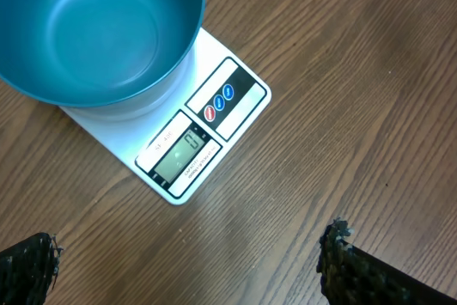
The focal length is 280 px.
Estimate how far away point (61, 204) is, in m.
0.273
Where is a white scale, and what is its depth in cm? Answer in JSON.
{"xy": [171, 130], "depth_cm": 26.6}
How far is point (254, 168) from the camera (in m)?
0.286
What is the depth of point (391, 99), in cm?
30.4
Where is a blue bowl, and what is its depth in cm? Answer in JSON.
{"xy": [82, 50], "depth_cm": 25.3}
